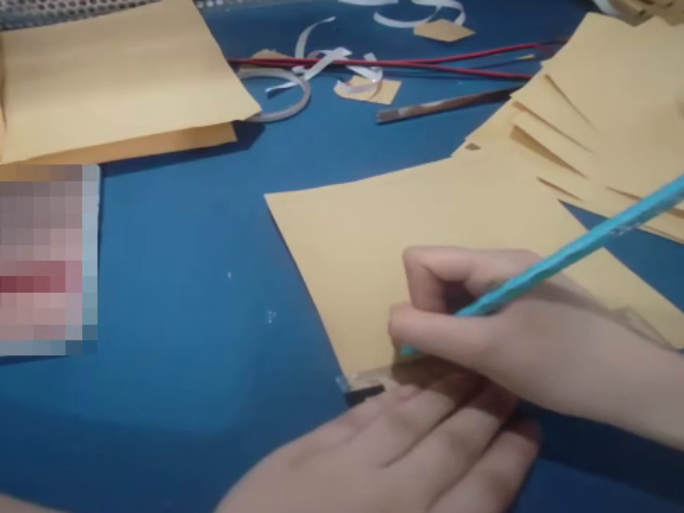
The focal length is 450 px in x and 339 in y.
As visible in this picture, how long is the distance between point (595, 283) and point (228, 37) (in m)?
0.411

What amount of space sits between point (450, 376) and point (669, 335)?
114 mm

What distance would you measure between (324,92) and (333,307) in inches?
9.49

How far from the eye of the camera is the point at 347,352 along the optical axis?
9.77 inches

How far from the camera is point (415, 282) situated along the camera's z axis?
0.220 metres

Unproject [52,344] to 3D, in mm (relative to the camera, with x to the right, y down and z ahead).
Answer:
(-151, 63, 225)

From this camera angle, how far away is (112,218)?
0.278 m

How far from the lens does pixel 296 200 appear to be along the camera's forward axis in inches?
11.06

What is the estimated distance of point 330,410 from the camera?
235 millimetres

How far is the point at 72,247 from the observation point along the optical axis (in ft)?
0.810

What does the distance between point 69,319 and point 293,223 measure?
0.142 metres

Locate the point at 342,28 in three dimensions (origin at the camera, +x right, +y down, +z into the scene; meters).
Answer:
(0.003, -0.302, 0.416)

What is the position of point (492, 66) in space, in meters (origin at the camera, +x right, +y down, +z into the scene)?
(0.129, -0.218, 0.391)

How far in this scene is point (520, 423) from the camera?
0.775ft

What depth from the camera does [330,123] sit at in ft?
1.128

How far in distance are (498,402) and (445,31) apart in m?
0.414

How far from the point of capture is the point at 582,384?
7.92 inches
